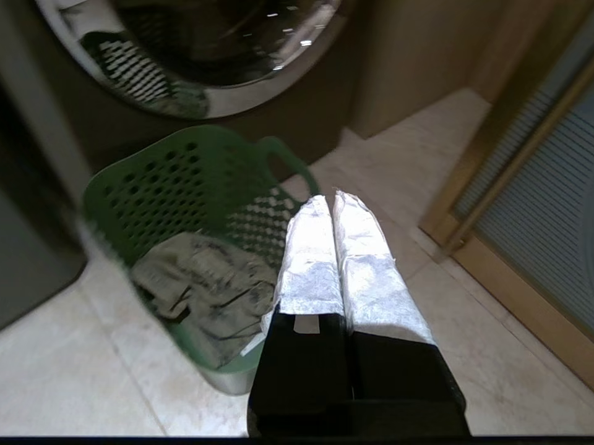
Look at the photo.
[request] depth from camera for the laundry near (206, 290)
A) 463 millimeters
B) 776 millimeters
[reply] B) 776 millimeters
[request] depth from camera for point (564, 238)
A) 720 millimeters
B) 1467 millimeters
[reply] A) 720 millimeters
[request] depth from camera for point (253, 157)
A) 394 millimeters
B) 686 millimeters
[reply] B) 686 millimeters
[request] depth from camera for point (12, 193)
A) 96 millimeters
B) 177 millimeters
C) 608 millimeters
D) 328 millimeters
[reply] C) 608 millimeters
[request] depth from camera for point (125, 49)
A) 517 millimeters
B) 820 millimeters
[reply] A) 517 millimeters
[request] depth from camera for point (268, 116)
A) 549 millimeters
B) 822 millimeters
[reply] B) 822 millimeters
